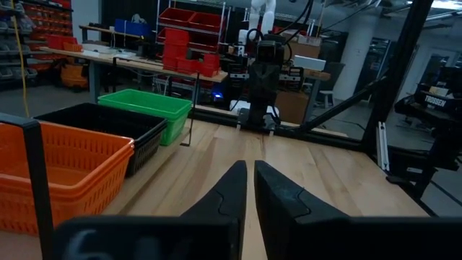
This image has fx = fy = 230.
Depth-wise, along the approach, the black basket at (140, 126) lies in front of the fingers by 29.7 centimetres.
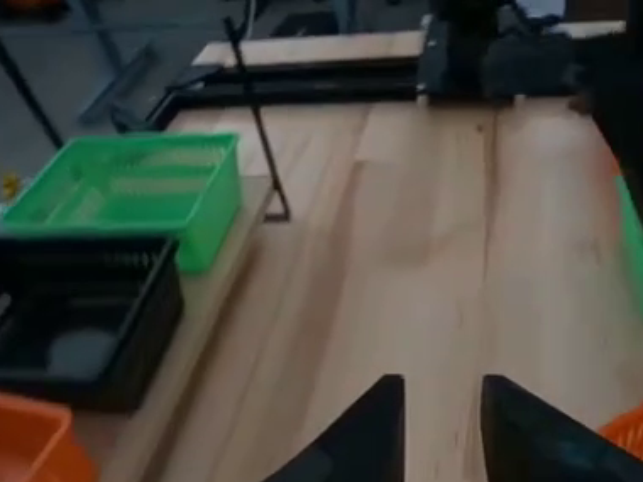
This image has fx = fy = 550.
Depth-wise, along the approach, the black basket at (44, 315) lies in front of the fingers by 27.1 centimetres.
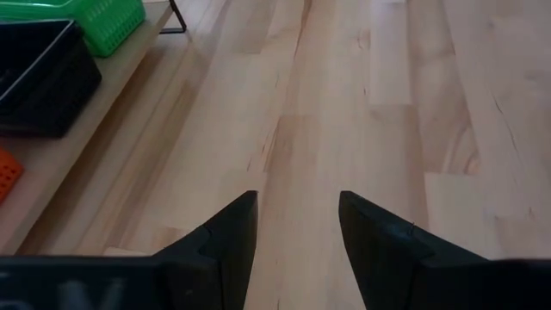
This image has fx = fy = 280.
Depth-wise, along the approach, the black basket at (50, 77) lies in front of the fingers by 16.1 centimetres.
